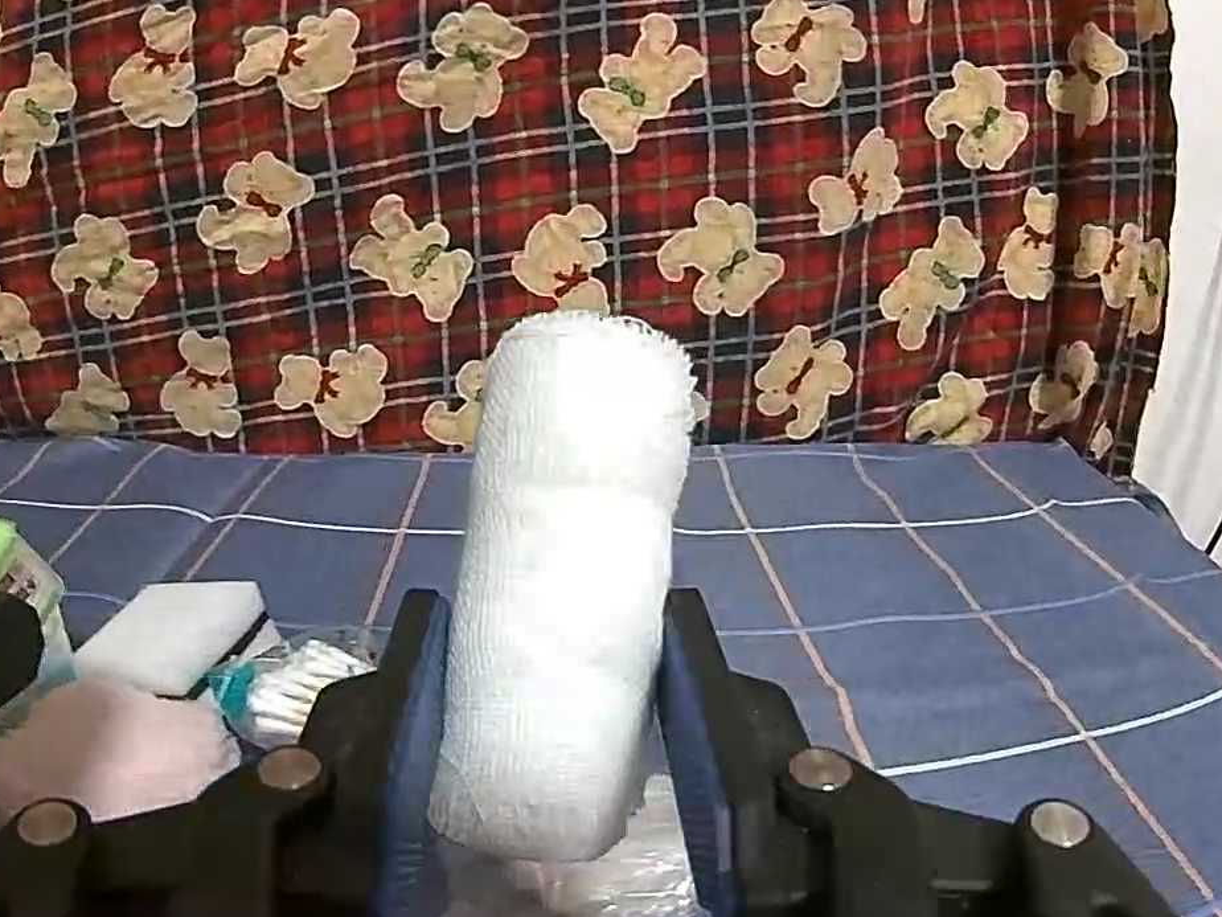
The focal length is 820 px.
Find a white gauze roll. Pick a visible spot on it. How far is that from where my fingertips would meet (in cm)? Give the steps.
Where the fingertips would meet: at (551, 627), depth ≈ 12.9 cm
White gauze roll: at (570, 578), depth ≈ 10.7 cm
Forward = object depth − fingertip depth = 10.7 − 12.9 = -2.2 cm
Right of the fingertips ≈ 0.2 cm
Down from the fingertips ≈ -1.3 cm
Straight-line distance = √(forward² + right² + down²) = √((-2.2)² + 0.2² + (-1.3)²) = 2.6 cm
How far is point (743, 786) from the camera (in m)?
0.077
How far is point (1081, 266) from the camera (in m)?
0.460
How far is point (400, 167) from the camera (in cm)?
45.6
